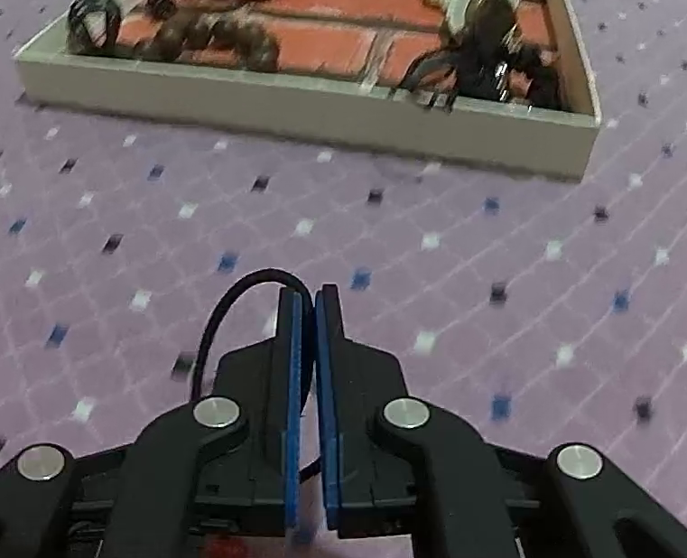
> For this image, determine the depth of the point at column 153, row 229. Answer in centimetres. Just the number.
23.2
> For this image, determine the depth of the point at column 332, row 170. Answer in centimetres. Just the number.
25.9
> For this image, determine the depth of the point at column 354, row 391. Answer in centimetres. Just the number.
9.3
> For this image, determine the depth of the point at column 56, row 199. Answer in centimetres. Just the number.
24.4
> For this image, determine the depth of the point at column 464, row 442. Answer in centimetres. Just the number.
7.8
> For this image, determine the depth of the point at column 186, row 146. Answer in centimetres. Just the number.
27.0
